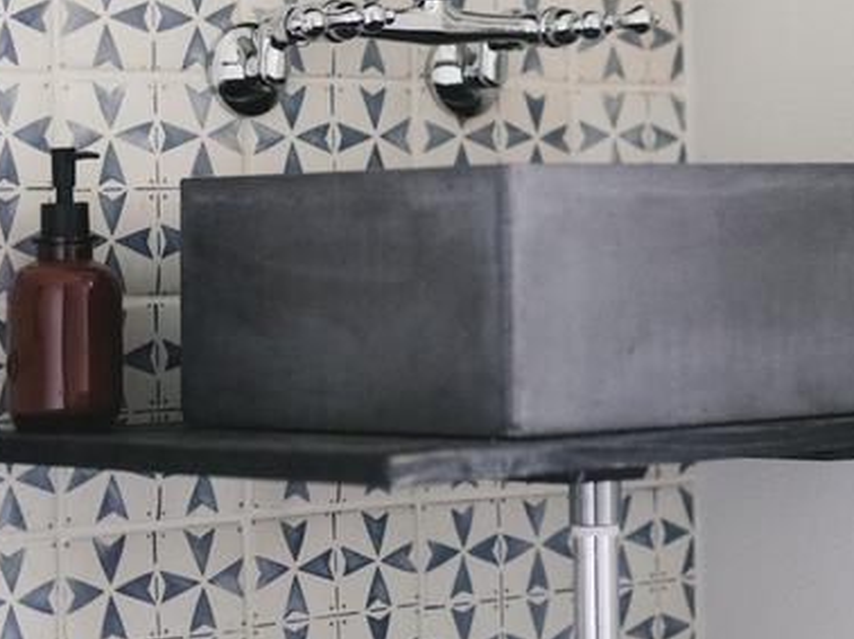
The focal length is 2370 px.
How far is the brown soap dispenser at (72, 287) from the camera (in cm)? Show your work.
Opposite edges: (69, 146), (63, 426)
Actual size ≈ 19.9 cm
Size in the image = sqrt((69 - 63)^2 + (426 - 146)^2) = 280 px
Depth = focal length * actual size / size in the image = 2370 * 19.9 / 280 = 168.4 cm
